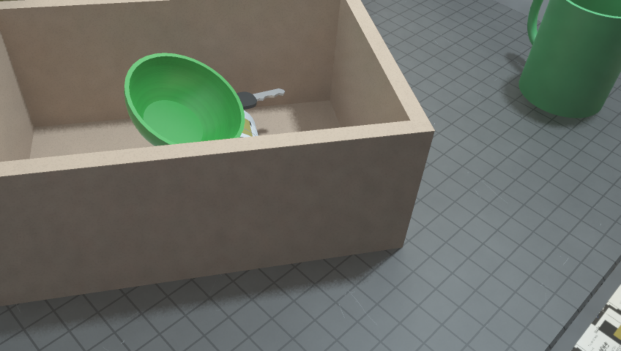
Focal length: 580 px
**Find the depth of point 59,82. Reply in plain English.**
Roughly 500 millimeters from the viewpoint.

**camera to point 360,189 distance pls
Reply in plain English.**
I'd say 396 millimeters.

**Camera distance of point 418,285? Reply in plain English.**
It's about 432 millimeters away.

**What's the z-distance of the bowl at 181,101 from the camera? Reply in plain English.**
459 millimeters from the camera.

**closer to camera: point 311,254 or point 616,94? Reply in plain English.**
Point 311,254 is in front.

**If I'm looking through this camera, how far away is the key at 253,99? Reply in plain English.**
Depth: 501 millimeters.

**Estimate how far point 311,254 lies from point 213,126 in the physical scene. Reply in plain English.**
My estimate is 126 millimeters.

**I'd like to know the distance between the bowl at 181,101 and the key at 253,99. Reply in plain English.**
Around 68 millimeters.

